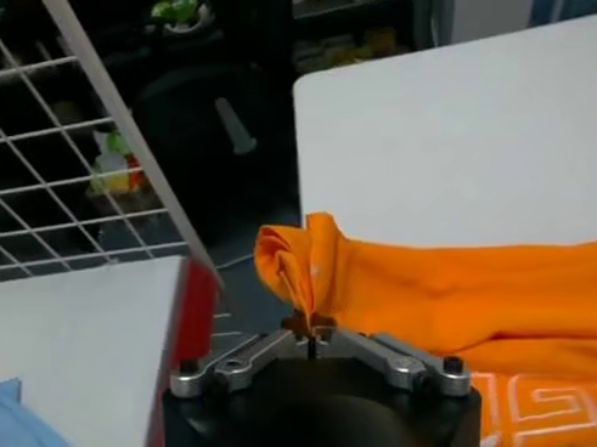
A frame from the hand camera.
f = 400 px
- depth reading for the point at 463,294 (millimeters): 290
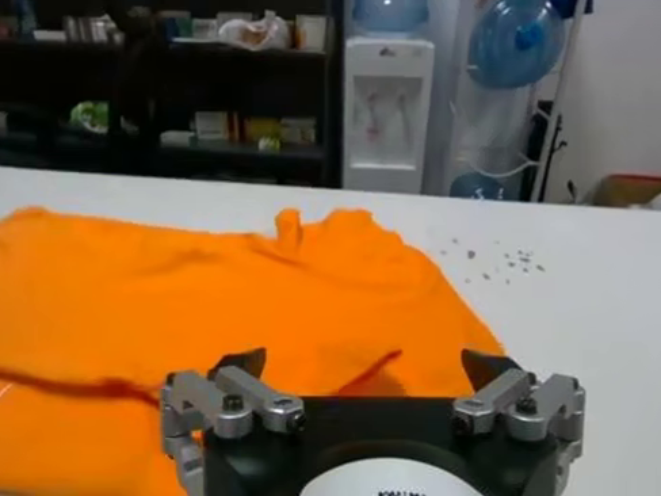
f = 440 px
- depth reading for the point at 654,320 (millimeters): 371
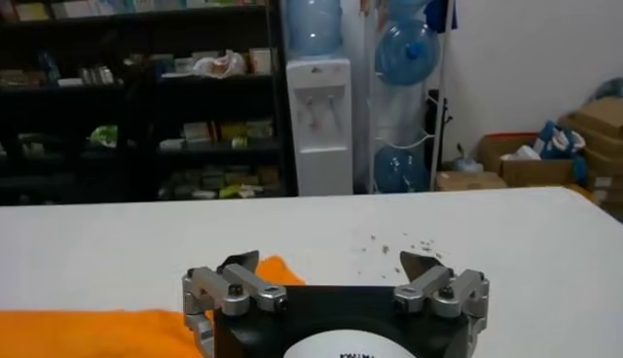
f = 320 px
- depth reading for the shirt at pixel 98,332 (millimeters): 348
